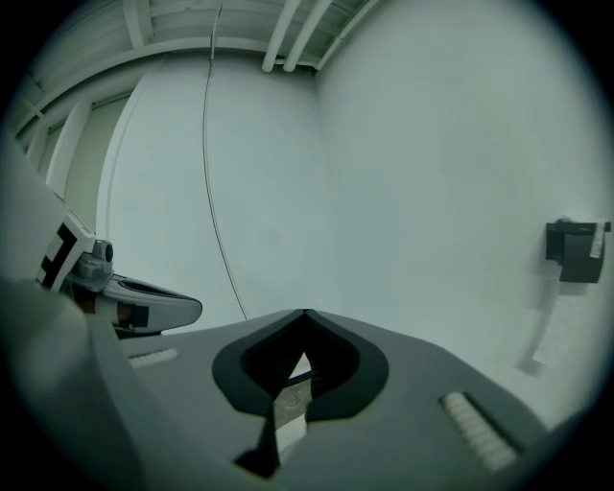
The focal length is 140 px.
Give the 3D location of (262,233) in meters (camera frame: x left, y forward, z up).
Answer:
(0.248, 0.777, 0.052)

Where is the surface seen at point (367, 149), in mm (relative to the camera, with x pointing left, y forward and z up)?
(-306, 627, 474)

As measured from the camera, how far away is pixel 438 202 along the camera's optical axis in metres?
0.390

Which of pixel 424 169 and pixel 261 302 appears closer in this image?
pixel 424 169

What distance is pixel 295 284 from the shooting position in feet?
2.798

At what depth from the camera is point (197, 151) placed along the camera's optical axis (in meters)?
0.619

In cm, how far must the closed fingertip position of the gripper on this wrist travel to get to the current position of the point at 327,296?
90.9

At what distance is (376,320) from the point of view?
682mm

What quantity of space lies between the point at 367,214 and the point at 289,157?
0.589m

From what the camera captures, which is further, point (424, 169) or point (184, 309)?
point (424, 169)

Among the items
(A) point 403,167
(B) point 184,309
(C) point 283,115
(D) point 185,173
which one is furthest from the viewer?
(C) point 283,115

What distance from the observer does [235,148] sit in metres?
0.701

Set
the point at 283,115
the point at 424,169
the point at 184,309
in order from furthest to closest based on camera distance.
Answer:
the point at 283,115, the point at 424,169, the point at 184,309

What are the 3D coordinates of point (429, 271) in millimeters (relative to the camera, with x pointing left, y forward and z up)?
(-454, 442, -108)

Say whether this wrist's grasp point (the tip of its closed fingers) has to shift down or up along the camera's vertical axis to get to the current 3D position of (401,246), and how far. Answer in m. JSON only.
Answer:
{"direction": "up", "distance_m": 0.036}

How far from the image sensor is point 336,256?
965 millimetres

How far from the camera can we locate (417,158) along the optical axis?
42.5 cm

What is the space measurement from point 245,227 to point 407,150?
83.9 cm

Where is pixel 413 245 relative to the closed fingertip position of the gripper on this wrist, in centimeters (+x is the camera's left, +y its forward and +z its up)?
(-42.5, 38.9, 4.1)

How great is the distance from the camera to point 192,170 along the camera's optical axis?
617mm

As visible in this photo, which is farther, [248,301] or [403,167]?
[248,301]

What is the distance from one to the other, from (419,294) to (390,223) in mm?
321

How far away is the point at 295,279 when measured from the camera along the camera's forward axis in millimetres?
853

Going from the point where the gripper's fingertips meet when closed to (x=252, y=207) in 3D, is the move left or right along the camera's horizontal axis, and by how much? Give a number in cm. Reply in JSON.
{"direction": "left", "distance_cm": 29.1}

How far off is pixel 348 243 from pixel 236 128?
0.980 m

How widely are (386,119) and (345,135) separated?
0.289 meters

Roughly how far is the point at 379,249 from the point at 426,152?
45.6cm
